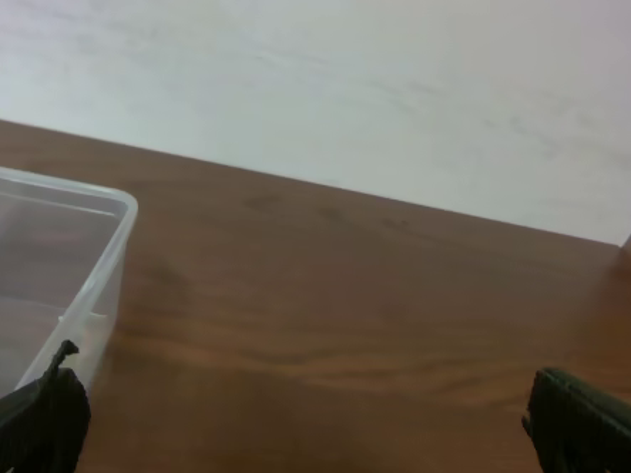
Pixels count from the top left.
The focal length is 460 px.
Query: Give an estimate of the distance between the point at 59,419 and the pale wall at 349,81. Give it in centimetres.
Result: 52.9
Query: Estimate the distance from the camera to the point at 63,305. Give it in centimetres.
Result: 32.6
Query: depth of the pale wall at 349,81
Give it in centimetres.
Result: 55.6
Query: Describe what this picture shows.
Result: A brown wooden surface stands against a pale wall, with a translucent plastic container at the left and black gripper fingers at the lower corners.
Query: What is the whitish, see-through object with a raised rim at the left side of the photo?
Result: It looks like a translucent plastic bin or container.
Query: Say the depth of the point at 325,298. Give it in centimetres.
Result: 41.6
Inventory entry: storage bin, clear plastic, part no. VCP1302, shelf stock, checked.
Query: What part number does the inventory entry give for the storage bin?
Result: The part number given is VCP1302.
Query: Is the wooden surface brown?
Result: Yes, it's brown.
